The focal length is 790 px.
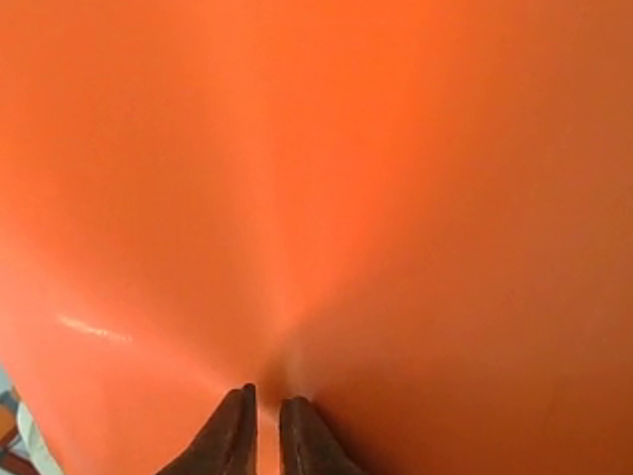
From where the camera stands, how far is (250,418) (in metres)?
0.136

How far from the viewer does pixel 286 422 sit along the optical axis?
0.422 ft

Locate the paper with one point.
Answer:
(472, 132)

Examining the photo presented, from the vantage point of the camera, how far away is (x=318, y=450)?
0.358 ft

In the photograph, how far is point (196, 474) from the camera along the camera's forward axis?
0.323 ft

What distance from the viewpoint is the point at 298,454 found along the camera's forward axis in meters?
0.111
